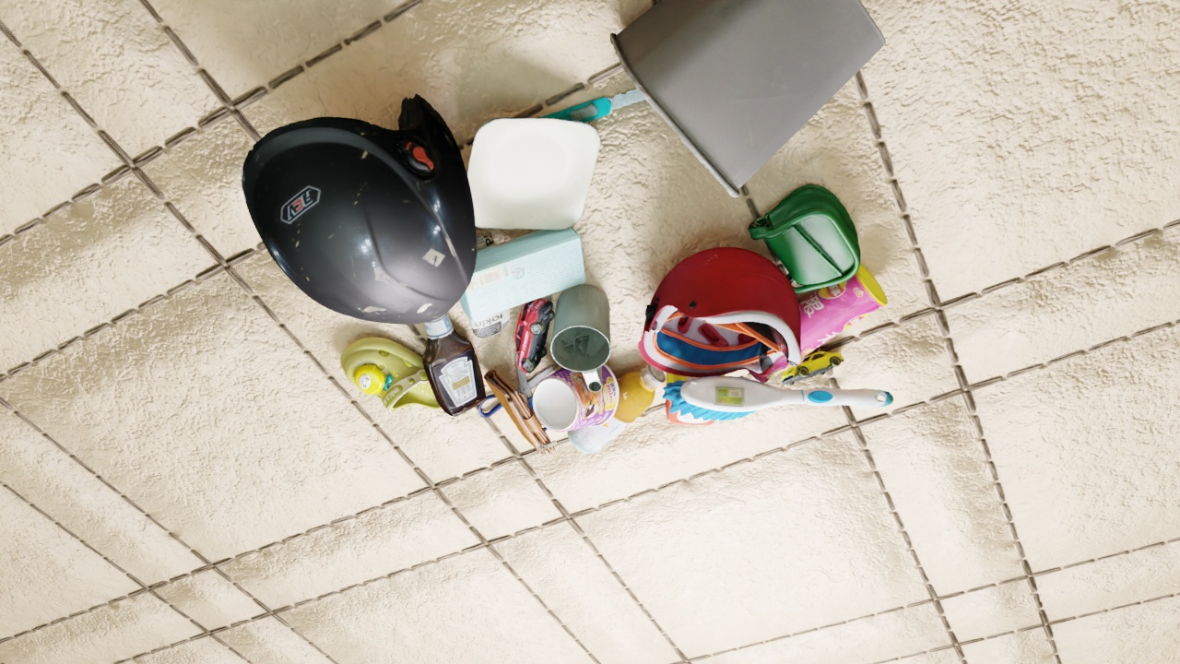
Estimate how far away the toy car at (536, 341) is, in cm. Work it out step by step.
Edge pixels: (540, 298), (523, 372)
Real span across the view: about 11.2 cm
Span in the image = sqrt((540 - 523)^2 + (372 - 298)^2) = 76 px
Focal length: about 850 px
Distance from the camera = focal length * real span / span in the image = 850 * 11.2 / 76 = 125.3 cm
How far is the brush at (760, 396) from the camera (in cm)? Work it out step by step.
Edge pixels: (665, 399), (893, 399)
Real span across the view: about 32.7 cm
Span in the image = 893 - 665 = 228 px
Distance from the camera = focal length * real span / span in the image = 850 * 32.7 / 228 = 121.9 cm
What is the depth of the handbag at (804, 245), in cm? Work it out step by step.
Edge pixels: (785, 196), (849, 279)
Real span across the view: about 13.9 cm
Span in the image = sqrt((849 - 785)^2 + (279 - 196)^2) = 105 px
Distance from the camera = focal length * real span / span in the image = 850 * 13.9 / 105 = 112.5 cm
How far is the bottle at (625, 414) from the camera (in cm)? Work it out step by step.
Edge pixels: (655, 369), (580, 451)
Real span across the view: about 17.3 cm
Span in the image = sqrt((655 - 580)^2 + (451 - 369)^2) = 111 px
Distance from the camera = focal length * real span / span in the image = 850 * 17.3 / 111 = 132.5 cm
